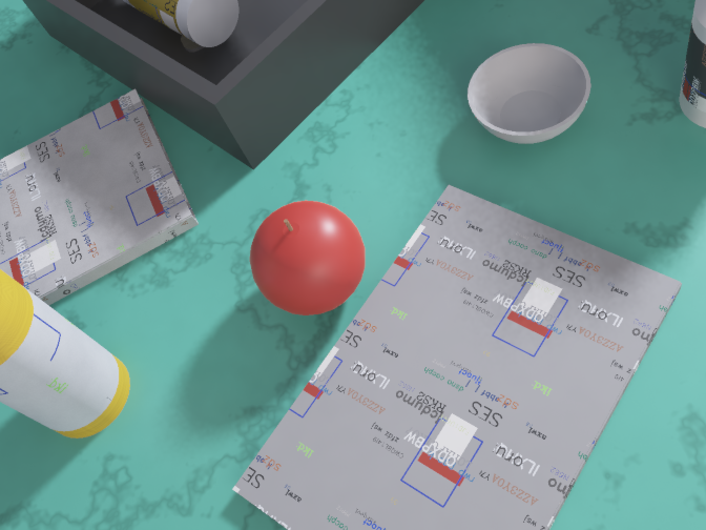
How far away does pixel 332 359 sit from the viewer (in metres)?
0.485

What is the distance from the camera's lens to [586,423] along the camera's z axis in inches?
16.67

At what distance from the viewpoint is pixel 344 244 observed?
1.544 ft

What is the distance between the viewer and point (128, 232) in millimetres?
578

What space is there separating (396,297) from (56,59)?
1.434 ft

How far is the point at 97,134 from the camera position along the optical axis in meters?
0.642

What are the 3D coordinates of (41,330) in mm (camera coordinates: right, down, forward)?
(-176, 37, 440)

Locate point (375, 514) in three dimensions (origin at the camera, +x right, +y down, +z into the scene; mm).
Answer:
(13, 141, 429)

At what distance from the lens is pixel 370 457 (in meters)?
0.446

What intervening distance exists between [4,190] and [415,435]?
15.92 inches

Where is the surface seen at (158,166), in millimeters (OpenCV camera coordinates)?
(-152, -77, 605)

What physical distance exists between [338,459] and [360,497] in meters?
0.027

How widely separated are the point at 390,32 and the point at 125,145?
0.774ft

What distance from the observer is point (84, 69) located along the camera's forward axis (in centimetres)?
70.8

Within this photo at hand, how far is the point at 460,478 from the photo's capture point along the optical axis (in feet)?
1.399

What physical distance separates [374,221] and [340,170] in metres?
0.056

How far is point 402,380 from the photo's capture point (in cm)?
46.5
